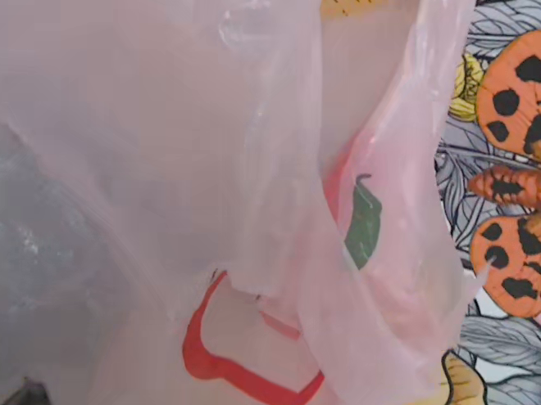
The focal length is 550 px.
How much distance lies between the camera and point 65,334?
165mm

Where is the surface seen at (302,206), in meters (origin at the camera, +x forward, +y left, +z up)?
(0.158, -0.009, 0.000)

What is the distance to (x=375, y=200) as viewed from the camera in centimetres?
18.3

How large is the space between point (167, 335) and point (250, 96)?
0.234 ft

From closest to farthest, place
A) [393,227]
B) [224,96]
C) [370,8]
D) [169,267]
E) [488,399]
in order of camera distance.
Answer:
[224,96] → [169,267] → [393,227] → [370,8] → [488,399]

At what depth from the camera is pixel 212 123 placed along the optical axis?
0.466ft

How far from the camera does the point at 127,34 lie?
13.9cm

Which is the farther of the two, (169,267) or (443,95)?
(443,95)

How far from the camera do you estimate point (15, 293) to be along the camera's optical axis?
15.8 centimetres

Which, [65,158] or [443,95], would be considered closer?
[65,158]

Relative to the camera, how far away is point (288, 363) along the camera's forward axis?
0.186 meters

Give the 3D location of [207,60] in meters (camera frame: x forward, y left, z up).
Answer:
(0.137, 0.015, 0.034)

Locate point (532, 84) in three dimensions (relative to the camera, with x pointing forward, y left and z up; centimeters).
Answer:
(22.4, -11.4, 4.8)

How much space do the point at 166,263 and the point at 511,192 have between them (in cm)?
17.0

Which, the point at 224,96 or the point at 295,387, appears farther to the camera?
the point at 295,387

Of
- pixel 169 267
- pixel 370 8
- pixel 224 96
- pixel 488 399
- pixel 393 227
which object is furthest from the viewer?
pixel 488 399

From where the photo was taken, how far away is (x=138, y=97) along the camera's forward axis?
0.144 metres

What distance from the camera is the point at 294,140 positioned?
149mm

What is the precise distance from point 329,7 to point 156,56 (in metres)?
0.134

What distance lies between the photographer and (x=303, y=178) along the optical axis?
0.508 feet

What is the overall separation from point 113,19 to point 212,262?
0.215 feet

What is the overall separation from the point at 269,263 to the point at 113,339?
4.8 cm
